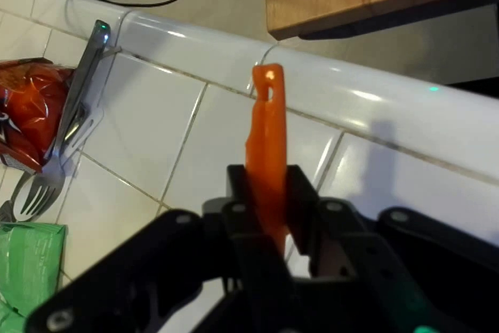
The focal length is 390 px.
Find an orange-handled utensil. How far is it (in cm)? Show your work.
Location: (267, 140)
Endpoints: (245, 158), (286, 158)
Span in pixels = 286 - 245 = 41 px
Physical span ≈ 1.6 cm
Depth = focal length × physical span / span in pixels = 390 × 1.6 / 41 = 15.2 cm
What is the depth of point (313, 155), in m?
0.254
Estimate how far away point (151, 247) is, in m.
0.106
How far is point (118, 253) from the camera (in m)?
0.105
